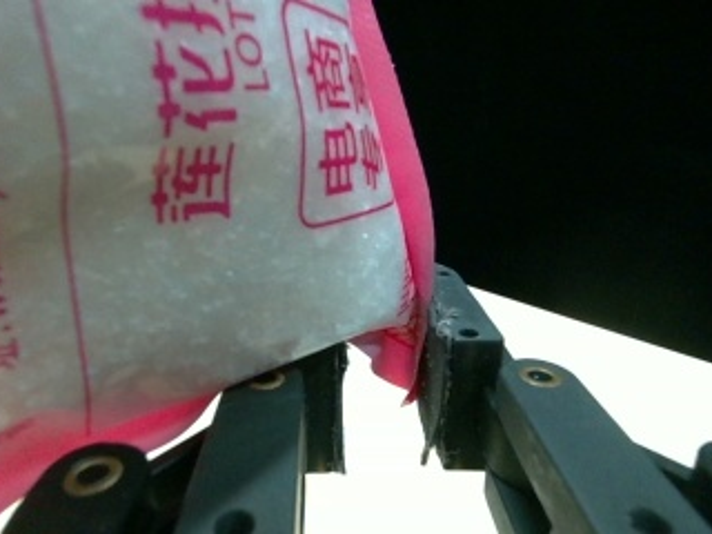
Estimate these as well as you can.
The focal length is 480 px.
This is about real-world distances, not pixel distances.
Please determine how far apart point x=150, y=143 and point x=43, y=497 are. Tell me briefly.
approx 4.1 cm
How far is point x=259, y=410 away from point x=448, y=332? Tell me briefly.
Best guess: 3.2 cm.
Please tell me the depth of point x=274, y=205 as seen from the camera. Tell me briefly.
Roughly 6.3 cm.
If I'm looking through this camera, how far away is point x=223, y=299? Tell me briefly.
6.4 cm.
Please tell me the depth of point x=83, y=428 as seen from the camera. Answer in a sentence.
Point x=83, y=428 sits about 6.1 cm away.
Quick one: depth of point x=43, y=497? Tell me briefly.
5.1 cm or so.
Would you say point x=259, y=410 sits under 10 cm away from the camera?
Yes
